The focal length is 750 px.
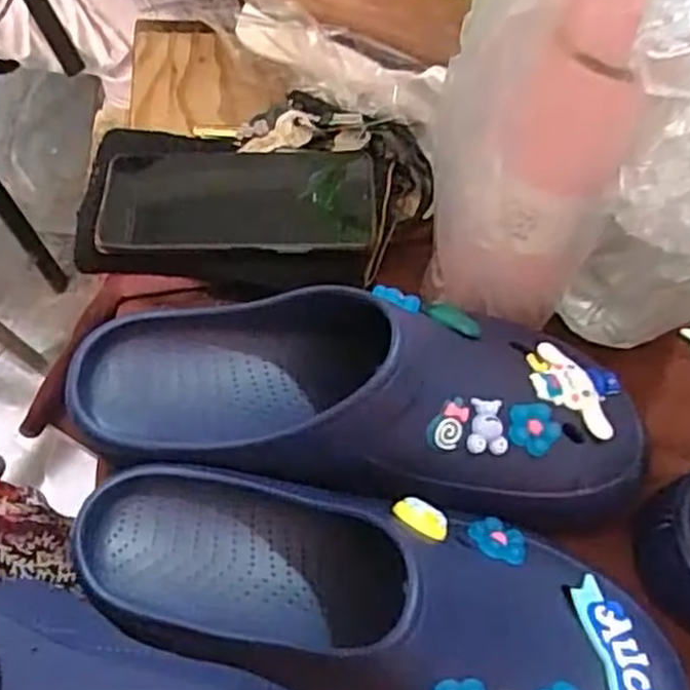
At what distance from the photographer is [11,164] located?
136.2cm

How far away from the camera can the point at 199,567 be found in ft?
1.197

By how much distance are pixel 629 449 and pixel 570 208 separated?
0.394 feet

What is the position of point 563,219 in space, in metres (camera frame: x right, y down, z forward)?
(0.103, -0.062, 0.399)

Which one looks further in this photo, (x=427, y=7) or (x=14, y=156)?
(x=14, y=156)

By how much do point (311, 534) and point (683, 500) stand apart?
18.0 cm

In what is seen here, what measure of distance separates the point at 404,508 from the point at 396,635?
0.061m

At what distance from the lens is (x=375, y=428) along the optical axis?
1.155ft

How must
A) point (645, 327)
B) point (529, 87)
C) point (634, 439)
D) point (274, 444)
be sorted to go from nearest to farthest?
point (529, 87) → point (274, 444) → point (634, 439) → point (645, 327)

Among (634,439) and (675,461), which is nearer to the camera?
(634,439)

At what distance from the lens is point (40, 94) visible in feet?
4.927

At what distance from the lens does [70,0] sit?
785 mm

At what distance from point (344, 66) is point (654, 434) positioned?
0.964 ft

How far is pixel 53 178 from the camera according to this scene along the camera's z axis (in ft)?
4.406

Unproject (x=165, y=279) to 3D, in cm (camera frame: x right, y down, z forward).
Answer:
(-11.3, -4.1, 45.7)

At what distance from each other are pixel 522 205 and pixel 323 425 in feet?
0.485

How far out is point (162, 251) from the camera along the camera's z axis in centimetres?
44.5

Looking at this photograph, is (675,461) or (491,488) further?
(675,461)

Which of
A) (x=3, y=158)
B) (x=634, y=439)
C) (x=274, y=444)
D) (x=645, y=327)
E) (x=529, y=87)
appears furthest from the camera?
(x=3, y=158)

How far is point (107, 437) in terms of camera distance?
14.42 inches

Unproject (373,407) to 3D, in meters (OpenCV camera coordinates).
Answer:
(0.010, 0.028, 0.345)

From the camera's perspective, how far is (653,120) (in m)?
0.331

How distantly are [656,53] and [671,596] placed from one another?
0.297 m
